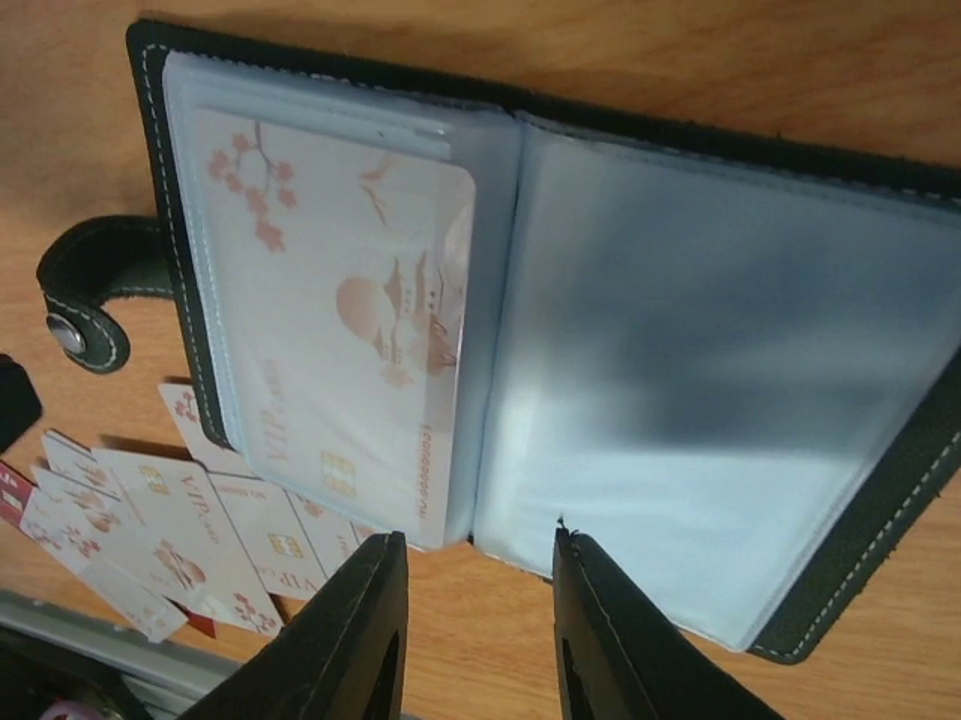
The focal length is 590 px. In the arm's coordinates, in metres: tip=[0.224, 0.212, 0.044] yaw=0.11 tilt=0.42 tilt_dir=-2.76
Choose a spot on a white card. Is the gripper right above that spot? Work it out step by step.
White card: pixel (177, 396)
Spot straight below the gripper: (531, 468)
Error right in the picture: about -0.108 m
Error up in the picture: about -0.019 m (measured parallel to the ground, though from here the point appears above the landing spot)
Picture right, in the arm's axes = (cos(yaw), sin(yaw)) = (cos(0.11), sin(0.11)) = (0.994, 0.110)
Picture up, in the arm's axes = (-sin(yaw), cos(yaw)) = (-0.110, 0.994)
Move = error right * picture right + error up * picture up = -0.108 * (0.994, 0.110) + (-0.019) * (-0.110, 0.994) = (-0.105, -0.031) m
Goal = tip + move = (0.224, 0.212) + (-0.105, -0.031) = (0.119, 0.181) m
Distance to move = sqrt((-0.105)^2 + (-0.031)^2) = 0.109 m
Lined up (within 0.02 m)? 0.109 >= 0.02, so no
